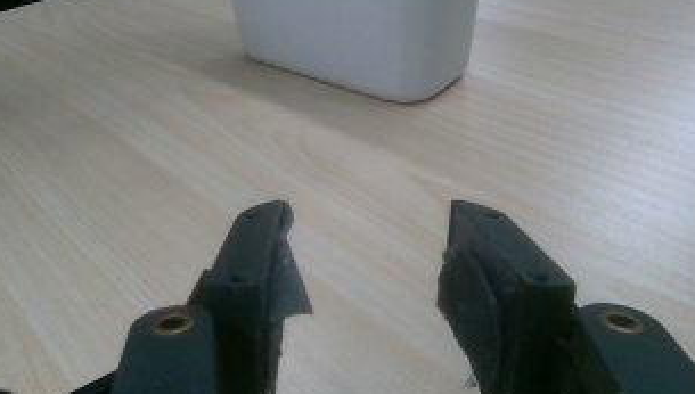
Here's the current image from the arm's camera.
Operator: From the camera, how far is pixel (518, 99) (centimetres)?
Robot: 27.3
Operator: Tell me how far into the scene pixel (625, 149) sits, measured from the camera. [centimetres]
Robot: 23.1
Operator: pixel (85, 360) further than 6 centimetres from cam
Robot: Yes
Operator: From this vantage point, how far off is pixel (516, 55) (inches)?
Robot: 12.5
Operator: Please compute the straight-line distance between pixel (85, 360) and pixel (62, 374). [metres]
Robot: 0.007
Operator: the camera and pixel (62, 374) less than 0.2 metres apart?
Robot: Yes
